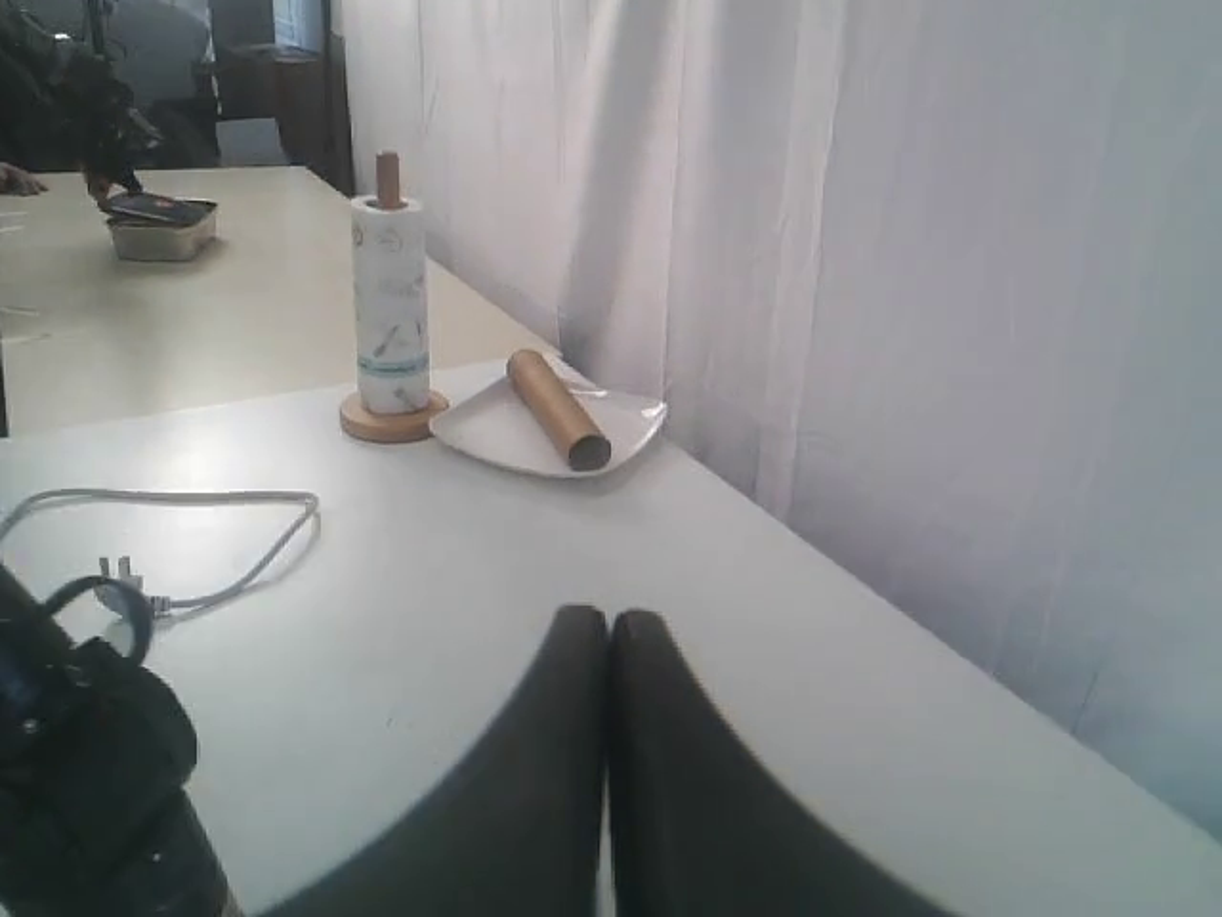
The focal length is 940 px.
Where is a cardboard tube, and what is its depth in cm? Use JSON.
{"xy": [558, 405], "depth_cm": 106.4}
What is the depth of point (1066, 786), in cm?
64.4
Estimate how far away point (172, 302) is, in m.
1.443
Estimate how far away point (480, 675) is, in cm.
72.2
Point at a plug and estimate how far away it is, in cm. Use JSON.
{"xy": [157, 604], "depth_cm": 78.0}
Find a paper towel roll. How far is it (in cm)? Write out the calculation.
Location: (392, 308)
Edge pixels: (387, 210), (394, 414)
Size in pixels = sqrt((394 - 387)**2 + (414 - 210)**2) = 204 px
Real size ~ 23.2 cm
Distance from the camera = focal length * real size / size in pixels = 940 * 23.2 / 204 = 106.9 cm
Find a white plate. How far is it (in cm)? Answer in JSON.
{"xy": [501, 440], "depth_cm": 106.7}
